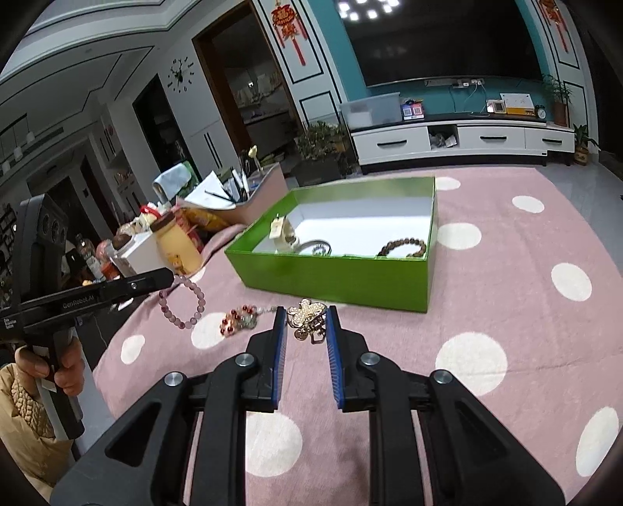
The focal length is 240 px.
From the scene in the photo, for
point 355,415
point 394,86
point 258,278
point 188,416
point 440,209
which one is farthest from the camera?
point 394,86

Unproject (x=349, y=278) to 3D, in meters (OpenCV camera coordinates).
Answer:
(0.043, 0.026, 0.247)

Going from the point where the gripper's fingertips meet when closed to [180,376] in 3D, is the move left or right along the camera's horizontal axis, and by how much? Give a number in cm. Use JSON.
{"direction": "left", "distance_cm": 4.5}

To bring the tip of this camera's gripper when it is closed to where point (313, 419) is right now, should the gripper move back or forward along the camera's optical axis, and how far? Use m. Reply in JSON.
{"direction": "forward", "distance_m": 0.046}

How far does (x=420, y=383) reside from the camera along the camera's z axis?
0.225 ft

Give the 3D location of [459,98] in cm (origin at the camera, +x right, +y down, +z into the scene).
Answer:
(125.5, -127.7, 137.8)

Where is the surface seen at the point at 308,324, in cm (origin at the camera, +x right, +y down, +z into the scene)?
(0.0, 3.7, 12.1)

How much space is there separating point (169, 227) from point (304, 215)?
286 mm

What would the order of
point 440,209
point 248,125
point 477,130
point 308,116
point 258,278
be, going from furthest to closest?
point 248,125, point 308,116, point 477,130, point 440,209, point 258,278

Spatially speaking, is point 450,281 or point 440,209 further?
point 440,209

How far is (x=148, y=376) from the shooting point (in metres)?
0.265

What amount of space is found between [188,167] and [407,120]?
1552 millimetres

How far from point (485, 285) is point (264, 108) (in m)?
4.481

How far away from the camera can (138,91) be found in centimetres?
232.2

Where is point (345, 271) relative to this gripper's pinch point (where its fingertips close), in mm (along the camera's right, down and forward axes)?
(37, -17, 113)

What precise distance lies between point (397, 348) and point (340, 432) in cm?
9.6

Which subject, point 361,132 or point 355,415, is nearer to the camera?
point 355,415

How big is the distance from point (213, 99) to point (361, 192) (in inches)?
106.34

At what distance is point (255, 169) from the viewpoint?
65.0 centimetres

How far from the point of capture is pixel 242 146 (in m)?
2.603

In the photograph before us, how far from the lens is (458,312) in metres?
0.210

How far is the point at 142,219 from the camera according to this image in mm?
632

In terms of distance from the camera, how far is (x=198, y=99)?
2226 millimetres

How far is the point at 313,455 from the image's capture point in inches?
5.73

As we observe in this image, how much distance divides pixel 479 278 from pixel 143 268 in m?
0.607

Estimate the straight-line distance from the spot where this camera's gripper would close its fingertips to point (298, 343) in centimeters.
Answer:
14.2
